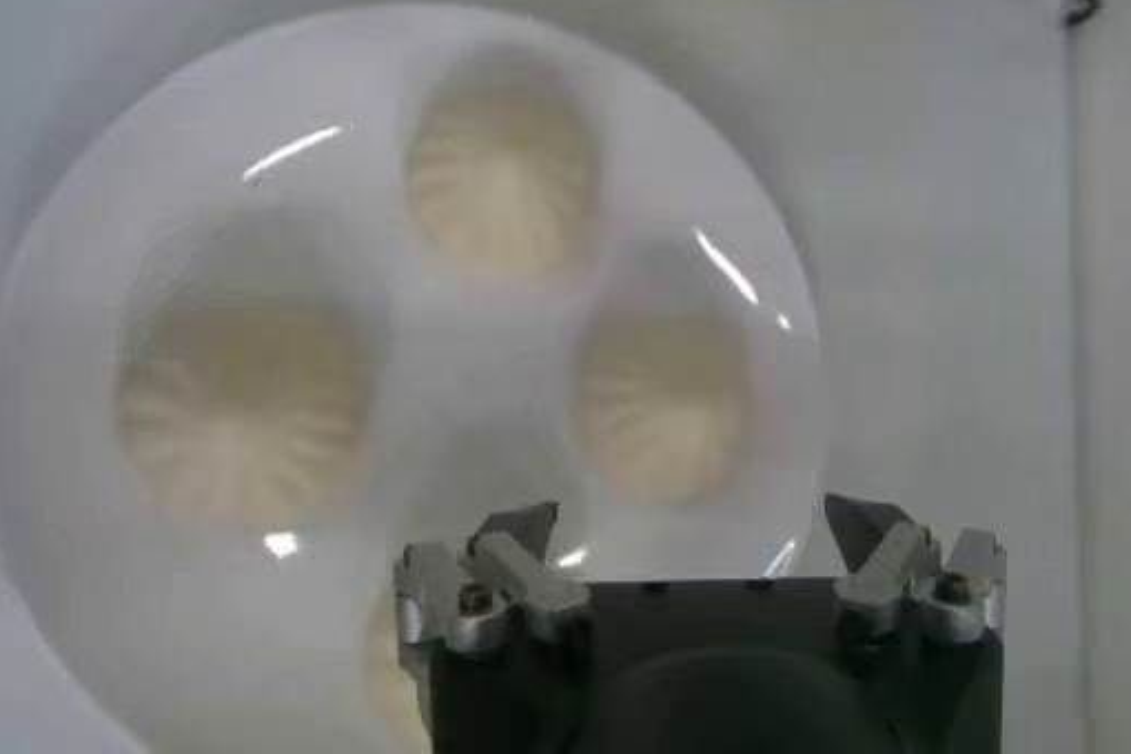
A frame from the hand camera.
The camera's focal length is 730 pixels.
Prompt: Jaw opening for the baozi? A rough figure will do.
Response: The baozi: about 0.08 metres.

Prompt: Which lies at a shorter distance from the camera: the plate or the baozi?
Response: The plate.

